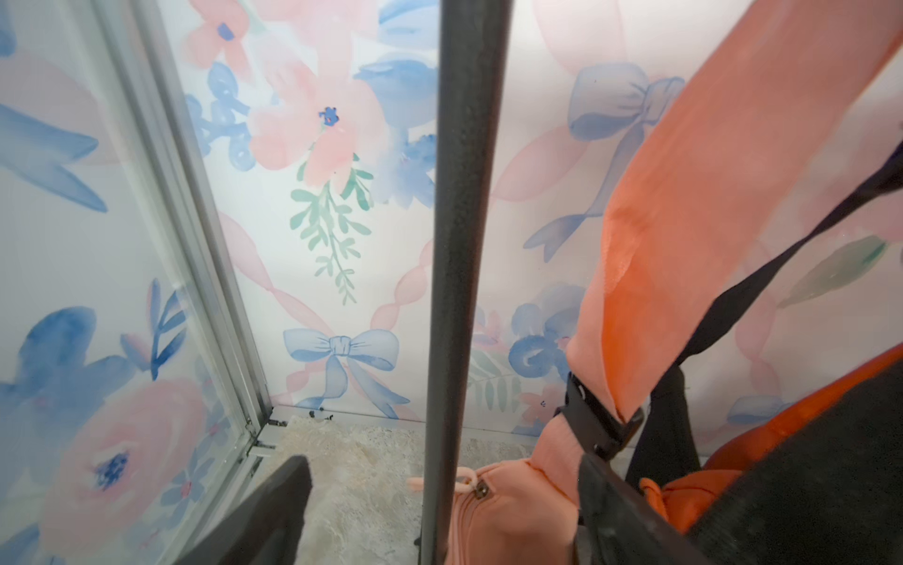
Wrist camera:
in my own camera frame should I move up or down so I'm pointing straight at the black post
It's up.
Tell me the distance from the camera to the black post. In millimetres, please.
Looks like 77mm.
